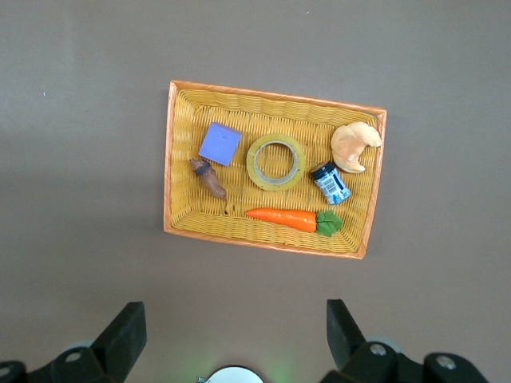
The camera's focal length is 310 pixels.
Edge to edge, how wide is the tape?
Around 110 millimeters, I'd say.

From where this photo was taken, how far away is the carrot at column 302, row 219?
About 614 millimeters from the camera.

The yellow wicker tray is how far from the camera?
Somewhere near 631 millimeters.

